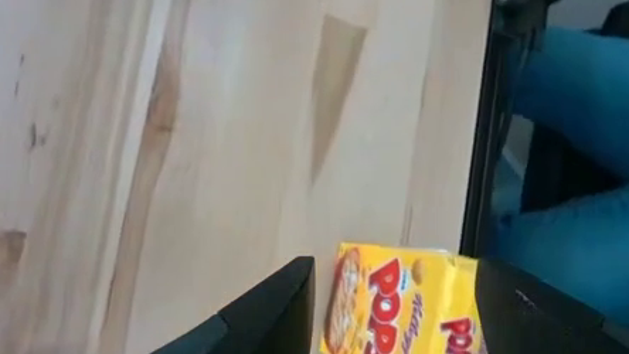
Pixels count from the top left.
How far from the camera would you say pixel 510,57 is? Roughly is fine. 35 cm
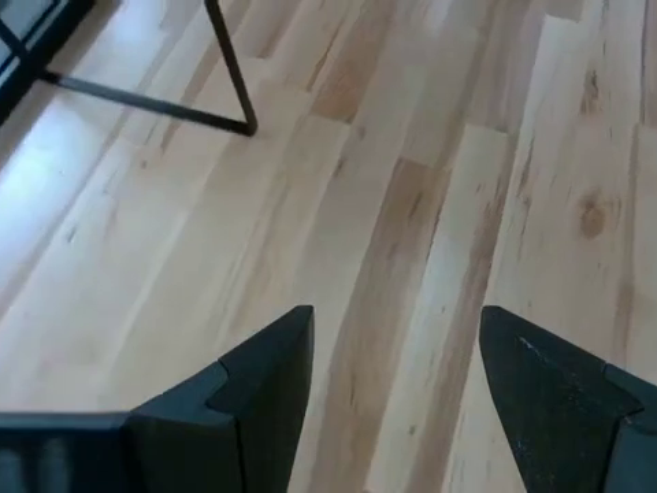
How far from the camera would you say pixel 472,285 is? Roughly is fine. 30 cm
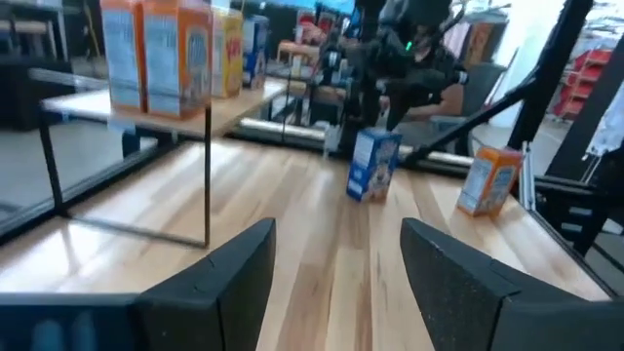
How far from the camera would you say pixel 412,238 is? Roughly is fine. 9 cm
